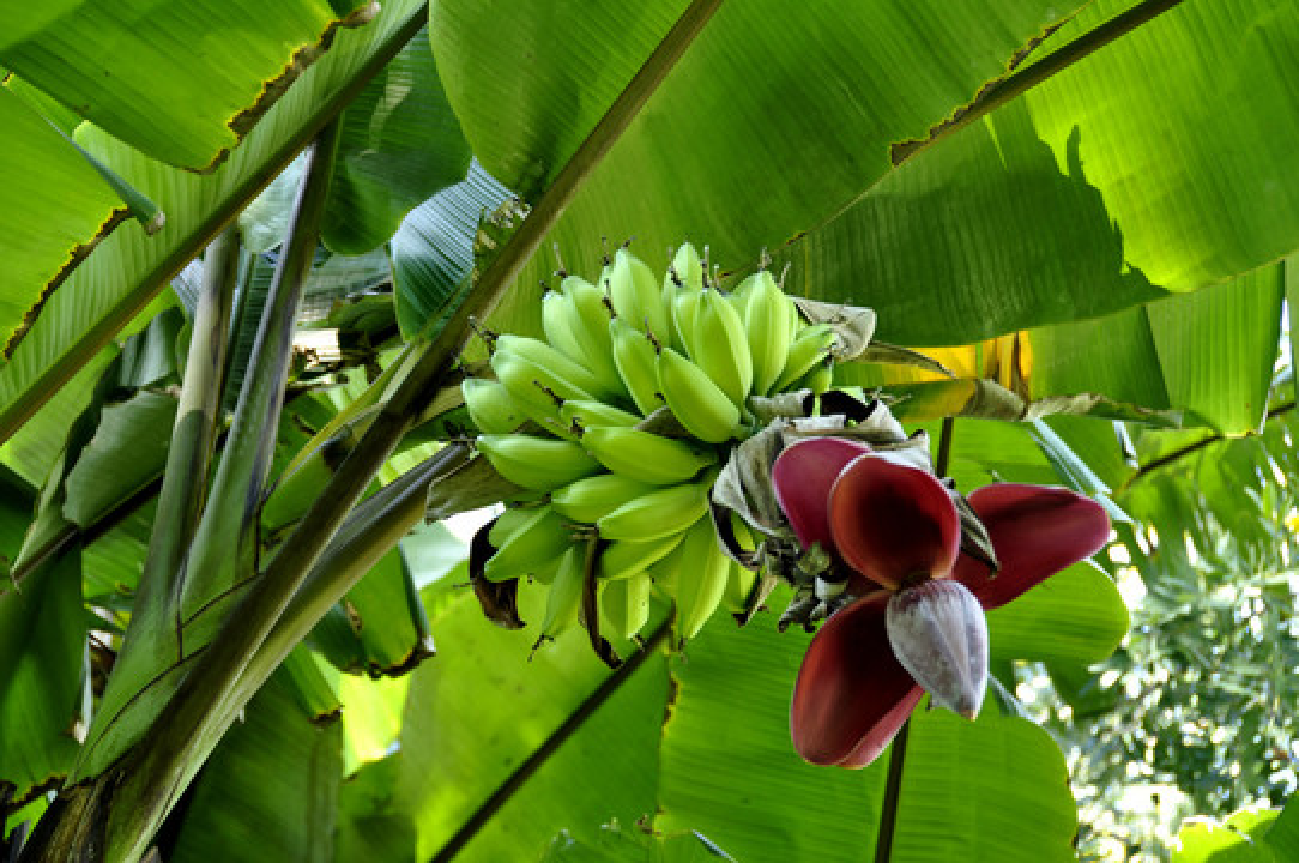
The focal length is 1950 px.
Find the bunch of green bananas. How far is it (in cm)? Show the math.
Position in the image: (636, 432)
Opposite edges: (545, 634), (703, 260)
Apparent size = √((703 − 545)² + (634 − 260)²) = 406 px
True size ≈ 33.1 cm
Distance = focal length × true size ÷ apparent size = 1950 × 33.1 ÷ 406 = 159.0 cm
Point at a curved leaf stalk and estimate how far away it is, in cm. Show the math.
Position in the image: (260, 399)
Opposite edges: (207, 600), (331, 125)
Apparent size = √((331 − 207)² + (600 − 125)²) = 491 px
True size ≈ 48.7 cm
Distance = focal length × true size ÷ apparent size = 1950 × 48.7 ÷ 491 = 193.4 cm
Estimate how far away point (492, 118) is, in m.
1.90
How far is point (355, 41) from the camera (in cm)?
200.1
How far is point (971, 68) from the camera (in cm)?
183.5
